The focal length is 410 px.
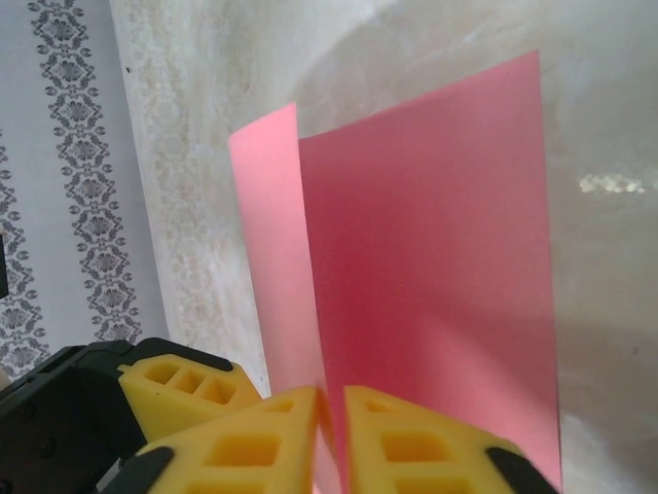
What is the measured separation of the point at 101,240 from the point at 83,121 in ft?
0.576

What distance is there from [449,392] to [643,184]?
7.0 cm

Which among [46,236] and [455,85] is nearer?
[455,85]

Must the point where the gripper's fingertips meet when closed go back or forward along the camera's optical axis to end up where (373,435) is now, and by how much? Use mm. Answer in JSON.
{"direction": "back", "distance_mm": 26}

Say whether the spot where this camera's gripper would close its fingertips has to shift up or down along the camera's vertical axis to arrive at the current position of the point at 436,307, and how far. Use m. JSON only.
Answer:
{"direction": "up", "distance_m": 0.020}

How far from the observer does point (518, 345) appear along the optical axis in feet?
0.297

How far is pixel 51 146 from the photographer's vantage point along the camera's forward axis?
57.2 centimetres

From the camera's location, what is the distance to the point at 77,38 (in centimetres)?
56.7

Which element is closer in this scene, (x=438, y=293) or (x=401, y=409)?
(x=401, y=409)

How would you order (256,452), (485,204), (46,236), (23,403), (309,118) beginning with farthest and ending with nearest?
(46,236), (309,118), (23,403), (485,204), (256,452)

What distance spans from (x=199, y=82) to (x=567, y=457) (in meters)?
0.277

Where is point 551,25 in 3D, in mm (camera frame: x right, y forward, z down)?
(41, 75, -42)

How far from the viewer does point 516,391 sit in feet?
0.305

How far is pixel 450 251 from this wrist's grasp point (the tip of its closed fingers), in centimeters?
4.7

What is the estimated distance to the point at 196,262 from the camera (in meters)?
0.371

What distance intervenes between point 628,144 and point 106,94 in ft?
2.246

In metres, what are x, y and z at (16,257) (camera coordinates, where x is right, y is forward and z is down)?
(-0.447, 0.571, 0.009)

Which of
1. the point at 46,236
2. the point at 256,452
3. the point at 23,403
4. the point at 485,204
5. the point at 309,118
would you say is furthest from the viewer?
the point at 46,236

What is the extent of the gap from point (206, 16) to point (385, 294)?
20.7cm

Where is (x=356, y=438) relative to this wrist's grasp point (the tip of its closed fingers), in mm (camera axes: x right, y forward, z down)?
(4, -27, -5)

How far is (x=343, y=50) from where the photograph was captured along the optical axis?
5.11 inches

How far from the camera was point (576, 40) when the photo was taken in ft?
0.234

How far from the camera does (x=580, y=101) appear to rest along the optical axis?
7.3 centimetres

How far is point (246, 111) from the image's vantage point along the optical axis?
0.209 metres

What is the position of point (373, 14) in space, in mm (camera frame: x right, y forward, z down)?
(13, 115, -68)

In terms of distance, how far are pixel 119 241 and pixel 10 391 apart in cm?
55.8

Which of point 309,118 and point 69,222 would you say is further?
point 69,222
